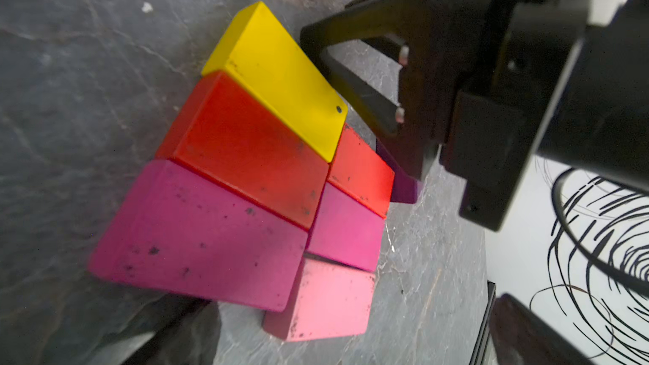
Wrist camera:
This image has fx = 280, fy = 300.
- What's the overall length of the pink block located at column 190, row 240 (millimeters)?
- roughly 59 mm
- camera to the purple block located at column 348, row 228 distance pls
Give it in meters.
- roughly 0.139 m
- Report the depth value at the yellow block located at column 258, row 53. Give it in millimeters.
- roughly 99 mm
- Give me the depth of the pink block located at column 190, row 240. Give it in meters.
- roughly 0.078 m
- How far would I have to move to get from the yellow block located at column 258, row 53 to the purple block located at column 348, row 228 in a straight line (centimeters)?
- roughly 8.5 cm
